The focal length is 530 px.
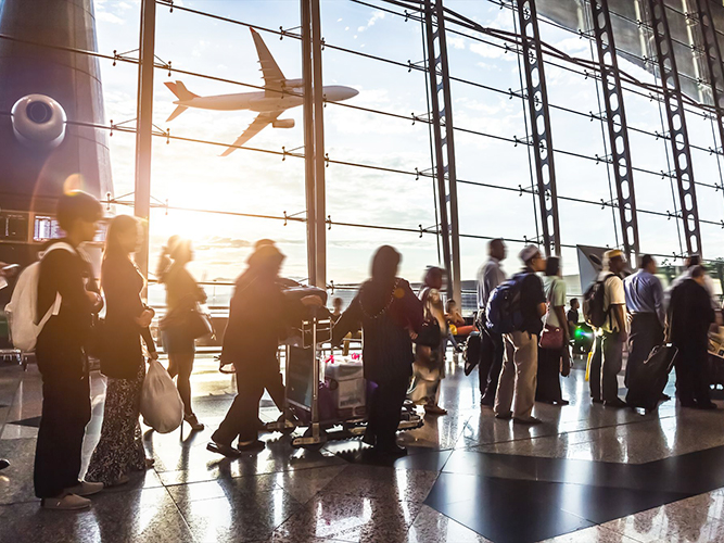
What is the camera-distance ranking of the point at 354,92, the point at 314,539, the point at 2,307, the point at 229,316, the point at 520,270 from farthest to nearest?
the point at 354,92 > the point at 2,307 > the point at 520,270 > the point at 229,316 > the point at 314,539

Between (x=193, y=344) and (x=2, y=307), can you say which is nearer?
(x=193, y=344)

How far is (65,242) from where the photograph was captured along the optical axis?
2143mm

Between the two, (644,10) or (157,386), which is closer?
(157,386)

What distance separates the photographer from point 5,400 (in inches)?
167

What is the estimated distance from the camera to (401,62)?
9.39 meters

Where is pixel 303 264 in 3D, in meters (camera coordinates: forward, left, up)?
(7.99, 0.89, 0.11)

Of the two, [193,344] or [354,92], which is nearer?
[193,344]

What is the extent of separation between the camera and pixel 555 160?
34.7ft

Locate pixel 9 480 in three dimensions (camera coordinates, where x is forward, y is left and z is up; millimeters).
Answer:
(2360, 1586, -939)

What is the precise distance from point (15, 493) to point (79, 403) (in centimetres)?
52

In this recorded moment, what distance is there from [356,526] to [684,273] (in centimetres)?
395

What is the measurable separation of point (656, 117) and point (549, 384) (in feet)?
35.4

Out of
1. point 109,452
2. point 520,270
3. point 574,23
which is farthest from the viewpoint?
point 574,23

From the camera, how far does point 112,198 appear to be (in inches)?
264

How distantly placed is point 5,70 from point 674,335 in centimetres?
791

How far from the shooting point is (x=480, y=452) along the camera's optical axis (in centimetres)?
295

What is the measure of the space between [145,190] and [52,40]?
2.27 meters

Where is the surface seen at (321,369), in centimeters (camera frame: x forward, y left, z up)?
(344, 26, -64)

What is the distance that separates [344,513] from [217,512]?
1.61ft

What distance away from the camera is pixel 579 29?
1206cm

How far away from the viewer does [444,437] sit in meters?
3.31

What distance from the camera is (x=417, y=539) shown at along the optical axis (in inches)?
71.1
